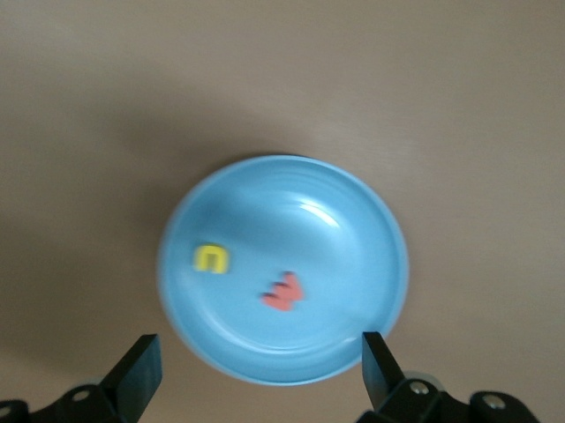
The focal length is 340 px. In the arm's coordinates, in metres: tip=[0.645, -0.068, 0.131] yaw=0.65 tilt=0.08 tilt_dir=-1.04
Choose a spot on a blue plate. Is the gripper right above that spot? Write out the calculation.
Blue plate: pixel (283, 256)
Going straight down, the gripper lands at: (271, 254)
Offset right in the image ≈ 0.010 m
Offset up in the image ≈ -0.001 m
Image right, in the arm's axes = (cos(yaw), sin(yaw)) = (cos(0.65), sin(0.65)) = (0.796, 0.605)
Image up, in the arm's axes = (-sin(yaw), cos(yaw)) = (-0.605, 0.796)
Move = offset right × image right + offset up × image up = 0.010 × (0.796, 0.605) + (-0.001) × (-0.605, 0.796) = (0.009, 0.005) m
Goal = tip + move = (0.645, -0.068) + (0.009, 0.005) = (0.654, -0.063) m
Length of the move = √(0.009² + 0.005²) = 0.010 m
Lined up (within 0.02 m)? 0.010 < 0.02, so yes
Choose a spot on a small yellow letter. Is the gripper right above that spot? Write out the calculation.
Small yellow letter: pixel (213, 256)
Going straight down, the gripper lands at: (271, 254)
Offset right in the image ≈ -0.049 m
Offset up in the image ≈ 0.001 m
Image right, in the arm's axes = (cos(yaw), sin(yaw)) = (cos(0.65), sin(0.65)) = (0.796, 0.605)
Image up, in the arm's axes = (-sin(yaw), cos(yaw)) = (-0.605, 0.796)
Move = offset right × image right + offset up × image up = -0.049 × (0.796, 0.605) + 0.001 × (-0.605, 0.796) = (-0.040, -0.029) m
Goal = tip + move = (0.645, -0.068) + (-0.040, -0.029) = (0.605, -0.097) m
Length of the move = √((-0.040)² + (-0.029)²) = 0.049 m
Lined up (within 0.02 m)? 0.049 ≥ 0.02, so no
